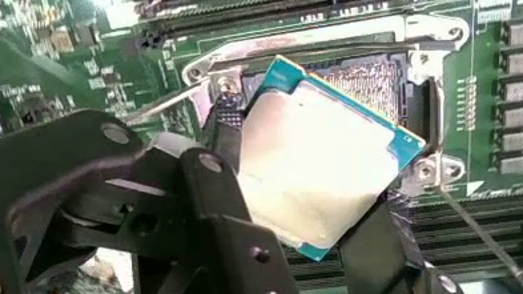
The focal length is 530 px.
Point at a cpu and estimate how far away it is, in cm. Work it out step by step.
Location: (318, 152)
Edge pixels: (242, 121), (373, 203)
Size in pixels = √((373 - 242)² + (203 - 121)²) = 155 px
Actual size ≈ 4.3 cm
Depth = focal length × actual size / size in pixels = 530 × 4.3 / 155 = 14.7 cm
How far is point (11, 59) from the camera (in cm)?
19.7
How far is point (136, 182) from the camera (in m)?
0.102
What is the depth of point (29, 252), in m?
0.088
